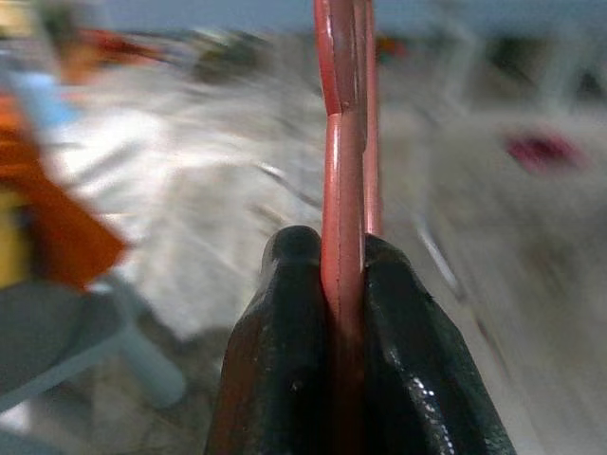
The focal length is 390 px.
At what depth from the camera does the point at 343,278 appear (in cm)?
6.9

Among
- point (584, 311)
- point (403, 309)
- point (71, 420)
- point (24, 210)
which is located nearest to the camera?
point (403, 309)

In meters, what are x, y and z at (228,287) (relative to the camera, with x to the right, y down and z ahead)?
(-0.210, 0.164, 1.036)

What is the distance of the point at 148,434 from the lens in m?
0.810

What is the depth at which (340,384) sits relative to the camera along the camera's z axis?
0.064 meters

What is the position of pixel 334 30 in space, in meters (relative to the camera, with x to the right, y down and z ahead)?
(0.006, -0.040, 0.078)

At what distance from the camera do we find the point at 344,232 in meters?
0.072

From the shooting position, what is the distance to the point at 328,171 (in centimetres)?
7.9

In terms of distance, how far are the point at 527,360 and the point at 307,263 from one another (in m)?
1.010

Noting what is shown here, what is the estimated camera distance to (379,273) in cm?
6.9

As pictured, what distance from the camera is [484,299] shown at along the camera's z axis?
1005mm

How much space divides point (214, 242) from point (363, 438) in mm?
1127

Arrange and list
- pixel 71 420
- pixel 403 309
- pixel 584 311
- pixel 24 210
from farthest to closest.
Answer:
pixel 584 311 → pixel 71 420 → pixel 24 210 → pixel 403 309

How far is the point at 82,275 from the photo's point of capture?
53.1 centimetres

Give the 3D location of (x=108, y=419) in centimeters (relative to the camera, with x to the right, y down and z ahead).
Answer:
(-42.5, 41.5, 83.0)

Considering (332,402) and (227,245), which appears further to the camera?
(227,245)

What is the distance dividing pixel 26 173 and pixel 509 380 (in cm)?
96.4

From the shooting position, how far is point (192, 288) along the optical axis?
1033 mm

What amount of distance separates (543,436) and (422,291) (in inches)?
37.79

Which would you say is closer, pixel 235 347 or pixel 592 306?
pixel 235 347

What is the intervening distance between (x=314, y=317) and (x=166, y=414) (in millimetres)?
914

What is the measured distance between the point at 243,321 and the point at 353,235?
25 mm

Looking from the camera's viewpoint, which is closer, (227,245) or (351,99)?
(351,99)
